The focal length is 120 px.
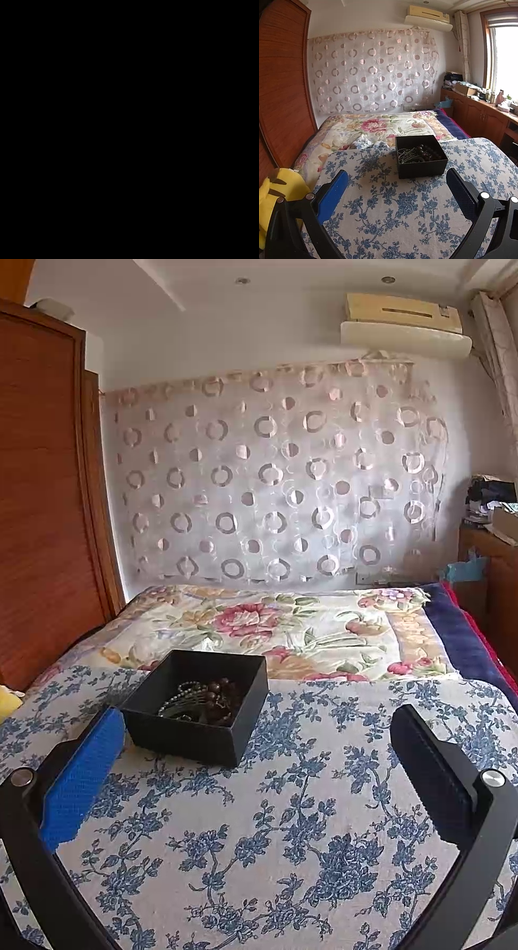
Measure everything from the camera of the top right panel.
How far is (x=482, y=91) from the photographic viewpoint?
4.588ft

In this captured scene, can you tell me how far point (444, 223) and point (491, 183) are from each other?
19.5 centimetres

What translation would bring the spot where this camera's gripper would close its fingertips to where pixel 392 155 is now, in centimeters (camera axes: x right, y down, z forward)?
(0.4, 4.2, 26.1)

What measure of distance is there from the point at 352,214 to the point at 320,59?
7.486 feet

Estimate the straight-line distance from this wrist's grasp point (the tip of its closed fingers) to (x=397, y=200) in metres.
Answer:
0.165

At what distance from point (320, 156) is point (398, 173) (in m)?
0.650

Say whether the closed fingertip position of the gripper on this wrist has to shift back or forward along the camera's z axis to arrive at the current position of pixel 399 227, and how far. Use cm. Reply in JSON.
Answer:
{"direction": "forward", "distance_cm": 5.4}

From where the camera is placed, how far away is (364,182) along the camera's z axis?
29.7 cm

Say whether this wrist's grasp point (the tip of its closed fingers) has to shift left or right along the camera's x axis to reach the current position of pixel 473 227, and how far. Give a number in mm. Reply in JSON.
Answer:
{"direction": "right", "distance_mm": 32}

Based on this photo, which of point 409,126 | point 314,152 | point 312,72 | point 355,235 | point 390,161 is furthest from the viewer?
point 312,72

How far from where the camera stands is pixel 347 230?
0.173 metres

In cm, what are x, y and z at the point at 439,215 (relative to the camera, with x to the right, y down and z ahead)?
(10.3, 18.1, 19.3)

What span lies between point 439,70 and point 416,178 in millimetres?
2272

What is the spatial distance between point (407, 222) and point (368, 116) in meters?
1.339

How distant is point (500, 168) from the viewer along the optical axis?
0.879 feet

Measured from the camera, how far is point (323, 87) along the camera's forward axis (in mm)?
1862

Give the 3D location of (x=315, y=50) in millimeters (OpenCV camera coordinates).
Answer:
(-1309, -1399, 1526)

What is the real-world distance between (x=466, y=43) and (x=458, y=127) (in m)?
1.679

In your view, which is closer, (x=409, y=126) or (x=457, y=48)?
(x=409, y=126)

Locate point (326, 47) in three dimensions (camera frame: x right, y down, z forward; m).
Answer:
(-1.096, -1.407, 1.555)

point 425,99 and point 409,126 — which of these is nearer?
point 409,126

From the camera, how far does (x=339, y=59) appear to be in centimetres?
170.2

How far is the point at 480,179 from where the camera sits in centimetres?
25.4

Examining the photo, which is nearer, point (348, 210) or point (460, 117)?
point (348, 210)

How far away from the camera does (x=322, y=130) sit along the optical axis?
3.621 ft

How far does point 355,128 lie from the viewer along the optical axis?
1206mm

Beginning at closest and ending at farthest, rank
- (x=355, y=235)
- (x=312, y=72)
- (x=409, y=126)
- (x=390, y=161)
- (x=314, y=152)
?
(x=355, y=235), (x=390, y=161), (x=314, y=152), (x=409, y=126), (x=312, y=72)
